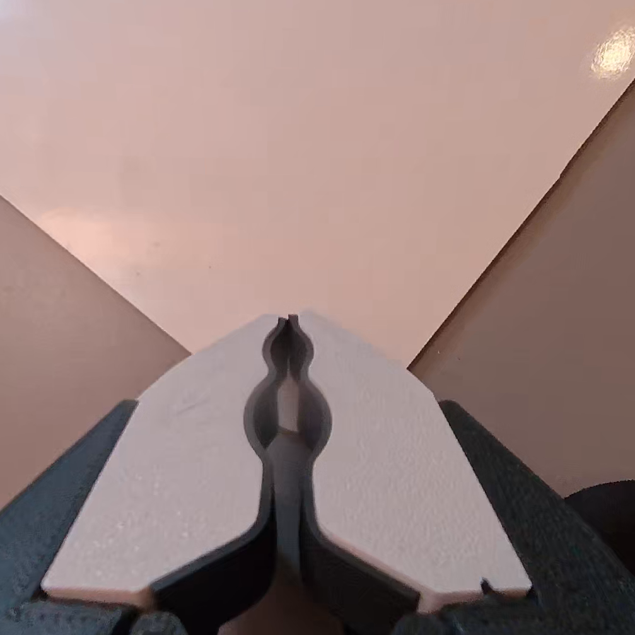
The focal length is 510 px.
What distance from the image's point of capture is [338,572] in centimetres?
6.7

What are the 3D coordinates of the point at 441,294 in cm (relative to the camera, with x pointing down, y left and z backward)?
(-0.6, -3.5, -15.1)

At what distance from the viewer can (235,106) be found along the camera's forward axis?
0.162 metres

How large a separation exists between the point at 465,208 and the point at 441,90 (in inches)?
1.50

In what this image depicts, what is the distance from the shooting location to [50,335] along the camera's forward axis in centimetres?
14.8

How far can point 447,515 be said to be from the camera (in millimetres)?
73

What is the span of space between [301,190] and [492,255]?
2.35 inches

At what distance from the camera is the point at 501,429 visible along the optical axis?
14.5cm

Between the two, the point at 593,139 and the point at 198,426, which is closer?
the point at 198,426

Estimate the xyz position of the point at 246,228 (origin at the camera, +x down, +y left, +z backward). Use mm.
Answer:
(-26, 22, -155)

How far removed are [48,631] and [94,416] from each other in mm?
95

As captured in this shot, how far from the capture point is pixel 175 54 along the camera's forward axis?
16.5 centimetres

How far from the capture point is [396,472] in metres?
0.080

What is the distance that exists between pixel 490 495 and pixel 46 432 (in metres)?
0.125

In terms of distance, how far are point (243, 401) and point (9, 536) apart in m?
0.042

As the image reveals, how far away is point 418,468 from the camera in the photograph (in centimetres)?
8.1

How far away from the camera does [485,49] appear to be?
0.544ft

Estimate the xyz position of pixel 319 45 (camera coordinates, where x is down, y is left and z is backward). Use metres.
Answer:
(-0.084, 0.000, -0.166)

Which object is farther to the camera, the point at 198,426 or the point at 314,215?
the point at 314,215

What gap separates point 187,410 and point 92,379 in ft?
0.227
